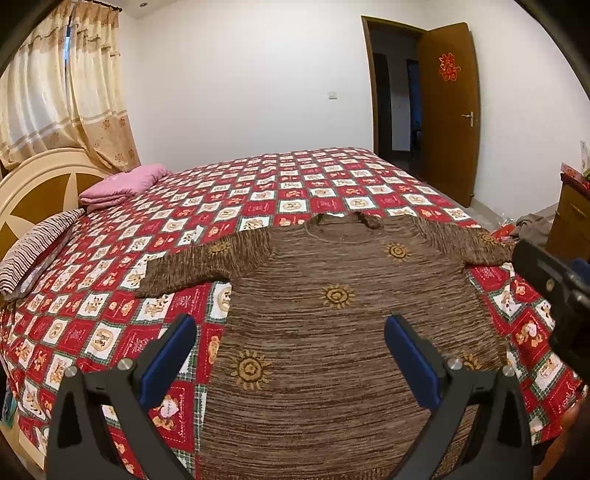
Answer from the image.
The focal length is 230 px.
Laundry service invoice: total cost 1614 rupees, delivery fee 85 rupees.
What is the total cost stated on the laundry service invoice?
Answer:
The total cost stated is 1614 rupees.
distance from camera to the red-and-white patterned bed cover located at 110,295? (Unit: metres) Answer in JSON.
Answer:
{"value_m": 0.382}
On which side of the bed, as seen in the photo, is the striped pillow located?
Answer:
The striped pillow is on the left side of the bed, next to the curved headboard.
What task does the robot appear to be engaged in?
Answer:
The robot appears to be handling or preparing to fold a garment laid out flat.
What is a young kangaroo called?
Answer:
A joey
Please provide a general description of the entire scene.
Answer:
The photo shows a bedroom with white walls, light-coloured curtains and an open wooden door. A brown long-sleeved sweater with sun-like motifs is spread out on a bed with a red and white patterned cover. Dark gripper parts with blue pads extend into the view from both sides.
